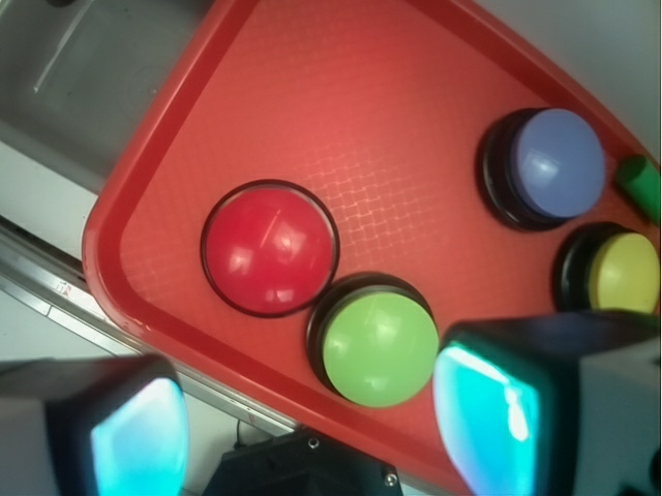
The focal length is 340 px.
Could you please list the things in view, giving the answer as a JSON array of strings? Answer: ["tray", "red button", "green button", "blue button", "yellow button", "green cylindrical object", "gripper fingers", "grey basin"]
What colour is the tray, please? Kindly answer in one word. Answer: Red
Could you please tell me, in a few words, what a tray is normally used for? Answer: Carrying or holding items
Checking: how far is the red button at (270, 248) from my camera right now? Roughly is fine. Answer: The red button at (270, 248) appears at a camera distance of 19 centimeters.
